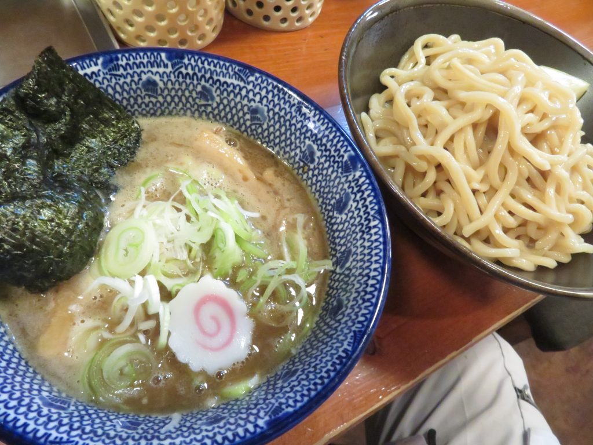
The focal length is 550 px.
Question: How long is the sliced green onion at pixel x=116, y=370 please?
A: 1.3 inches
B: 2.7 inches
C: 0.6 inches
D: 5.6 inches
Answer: A

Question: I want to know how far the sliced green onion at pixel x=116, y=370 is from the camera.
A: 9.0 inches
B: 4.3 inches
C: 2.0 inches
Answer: A

